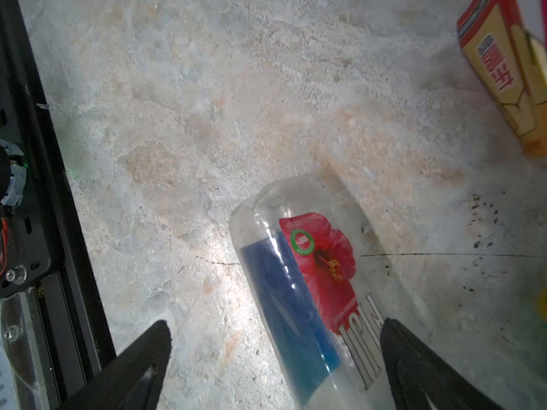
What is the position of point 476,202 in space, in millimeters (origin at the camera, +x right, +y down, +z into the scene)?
(127, -1, 145)

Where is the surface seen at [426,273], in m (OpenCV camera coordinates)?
(0.097, 0.040, 0.147)

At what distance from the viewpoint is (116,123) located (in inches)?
8.34

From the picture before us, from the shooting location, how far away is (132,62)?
215 millimetres

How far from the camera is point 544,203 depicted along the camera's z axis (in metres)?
0.14

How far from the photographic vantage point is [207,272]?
0.18 m

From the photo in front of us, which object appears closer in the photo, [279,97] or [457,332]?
[457,332]

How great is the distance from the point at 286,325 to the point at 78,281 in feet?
0.65

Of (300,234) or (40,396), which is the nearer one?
(300,234)

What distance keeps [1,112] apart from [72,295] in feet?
0.61

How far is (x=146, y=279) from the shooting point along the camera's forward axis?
0.623ft

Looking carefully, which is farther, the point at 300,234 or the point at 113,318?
the point at 113,318

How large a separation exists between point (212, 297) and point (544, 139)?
21.5 centimetres

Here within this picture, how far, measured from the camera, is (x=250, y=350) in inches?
6.55

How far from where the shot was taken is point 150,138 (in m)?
0.20

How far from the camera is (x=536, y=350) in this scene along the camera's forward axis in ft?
0.43

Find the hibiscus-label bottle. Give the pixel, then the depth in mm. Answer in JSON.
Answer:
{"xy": [309, 284], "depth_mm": 105}

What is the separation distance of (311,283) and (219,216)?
3.92 inches
